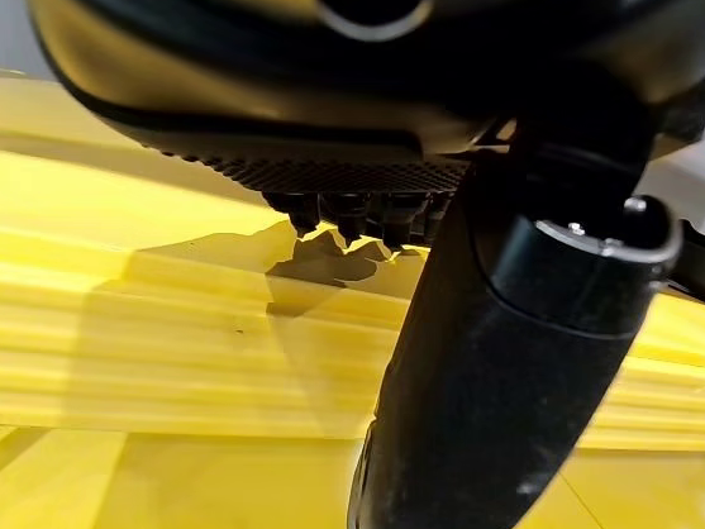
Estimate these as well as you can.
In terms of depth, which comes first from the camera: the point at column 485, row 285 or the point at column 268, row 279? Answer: The point at column 485, row 285
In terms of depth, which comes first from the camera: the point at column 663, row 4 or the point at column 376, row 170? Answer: The point at column 663, row 4
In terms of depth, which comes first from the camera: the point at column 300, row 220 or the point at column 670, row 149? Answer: The point at column 670, row 149
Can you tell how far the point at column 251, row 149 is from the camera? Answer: 2.8 inches
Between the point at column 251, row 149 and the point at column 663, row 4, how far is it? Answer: 2.5 inches
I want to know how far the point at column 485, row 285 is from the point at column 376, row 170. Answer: 1.2 inches
